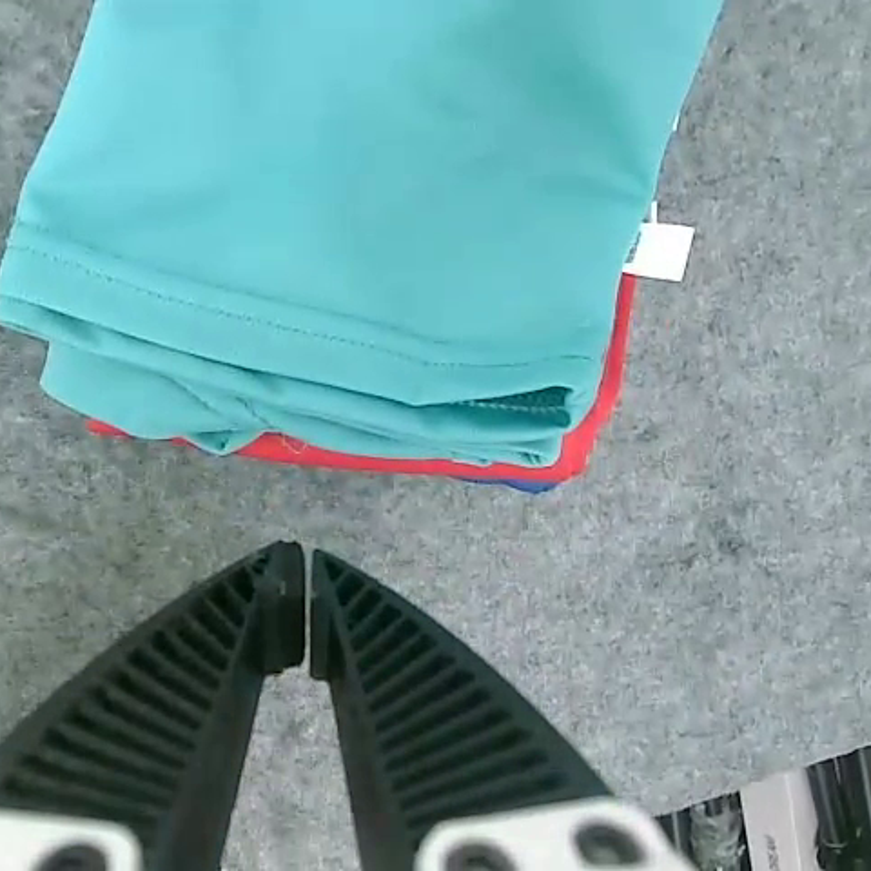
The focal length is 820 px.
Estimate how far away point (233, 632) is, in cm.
11.2
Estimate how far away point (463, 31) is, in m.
0.18
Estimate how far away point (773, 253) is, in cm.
29.2
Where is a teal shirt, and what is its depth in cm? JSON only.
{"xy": [347, 236], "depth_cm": 19.3}
